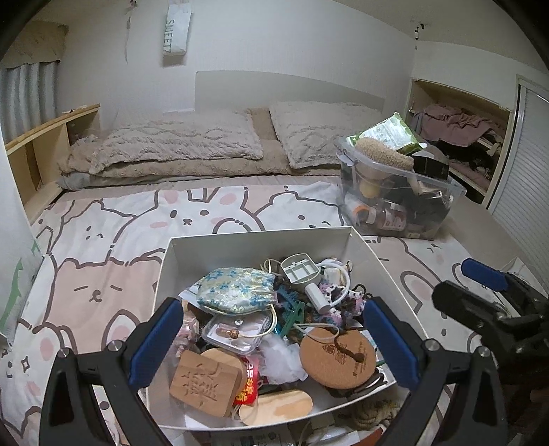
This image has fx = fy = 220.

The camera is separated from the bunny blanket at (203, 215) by 54.0 cm.
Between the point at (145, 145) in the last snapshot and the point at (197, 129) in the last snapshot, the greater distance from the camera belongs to the point at (197, 129) in the last snapshot.
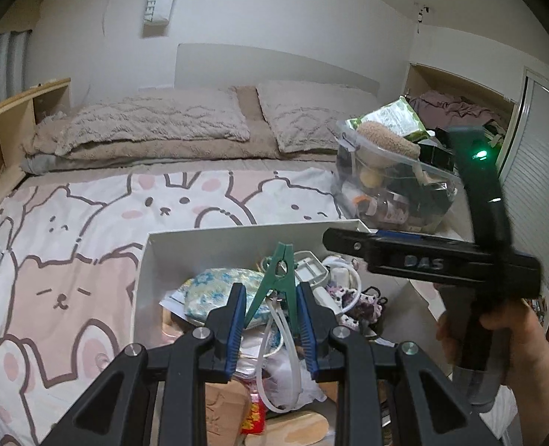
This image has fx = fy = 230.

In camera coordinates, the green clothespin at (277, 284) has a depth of 11.6 cm.
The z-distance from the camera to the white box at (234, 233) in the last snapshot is 28.7 cm.
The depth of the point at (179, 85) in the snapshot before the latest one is 87.0 cm.
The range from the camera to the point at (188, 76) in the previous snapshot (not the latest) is 85.3 cm.
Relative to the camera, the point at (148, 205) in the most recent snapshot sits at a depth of 45.5 cm.
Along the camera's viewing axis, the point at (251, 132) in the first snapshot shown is 84.9 cm out.
